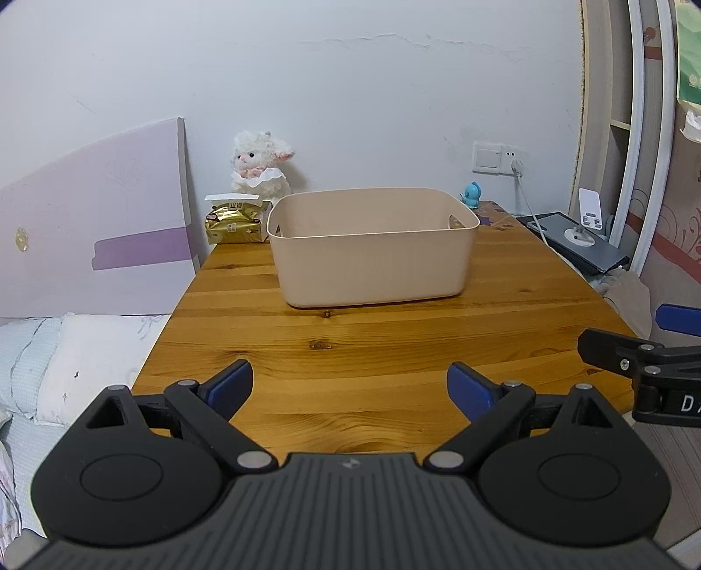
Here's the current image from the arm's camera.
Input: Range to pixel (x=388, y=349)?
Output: 39.1 cm
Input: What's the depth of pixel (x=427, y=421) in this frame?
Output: 29.9 cm
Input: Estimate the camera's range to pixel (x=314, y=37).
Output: 62.9 cm
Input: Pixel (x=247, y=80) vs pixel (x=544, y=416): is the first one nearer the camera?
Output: No
